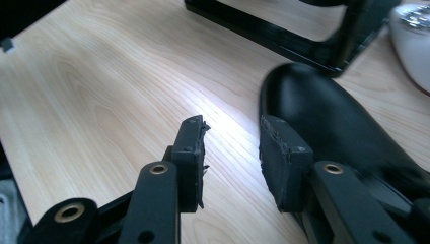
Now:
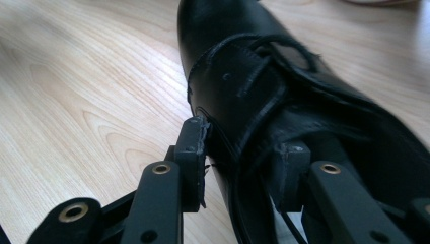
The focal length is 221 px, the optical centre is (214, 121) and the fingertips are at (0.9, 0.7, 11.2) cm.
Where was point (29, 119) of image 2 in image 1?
[92, 164]
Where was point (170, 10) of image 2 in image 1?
[241, 74]
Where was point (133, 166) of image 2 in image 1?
[201, 239]
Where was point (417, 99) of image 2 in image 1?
out of view
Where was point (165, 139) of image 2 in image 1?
[236, 214]
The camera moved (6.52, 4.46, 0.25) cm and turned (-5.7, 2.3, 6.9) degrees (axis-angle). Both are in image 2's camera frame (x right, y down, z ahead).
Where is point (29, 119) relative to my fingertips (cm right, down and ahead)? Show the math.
Match in image 1: (92, 164)
Lens distortion: small
With the camera's turn undone = (92, 164) rotated by (5.7, -2.3, -6.9) degrees = (87, 157)
Shift in x = 87 − 29 = 58 px
Pixels from centre = 87 − 214 = -127 px
Depth = (focal length × move right − pixels from centre × move ahead) / shift = (221 × 6.52 − (-127) × 0.25) / 58 = (1440.92 − (-31.75)) / 58 = 1472.67 / 58 = 25.4 cm
Right of the camera = (x − centre x) × depth / focal length = (29 − 214) × 25.4 / 221 = -21.3 cm
Down from the camera = (y − centre y) × depth / focal length = (119 − 121) × 25.4 / 221 = -0.2 cm
Offset = (right, down, depth) − fingertips = (-21.3, -0.2, 25.4) − (0.9, 0.7, 11.2) = (-22.2, -0.9, 14.2) cm
Is that point where the fingertips would close? no
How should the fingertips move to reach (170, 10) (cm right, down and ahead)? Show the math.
Match in image 1: (241, 74)
Lens distortion: small
With the camera's turn undone = (241, 74) rotated by (5.7, -2.3, -6.9) degrees = (225, 48)
Shift in x = 225 − 170 = 55 px
Pixels from centre = 225 − 214 = 11 px
Depth = (focal length × move right − pixels from centre × move ahead) / shift = (221 × 6.52 − 11 × 0.25) / 55 = (1440.92 − 2.75) / 55 = 1438.17 / 55 = 26.1 cm
Right of the camera = (x − centre x) × depth / focal length = (170 − 214) × 26.1 / 221 = -5.2 cm
Down from the camera = (y − centre y) × depth / focal length = (10 − 121) × 26.1 / 221 = -13.1 cm
Offset = (right, down, depth) − fingertips = (-5.2, -13.1, 26.1) − (0.9, 0.7, 11.2) = (-6.1, -13.8, 14.9) cm
Is that point where the fingertips would close? no
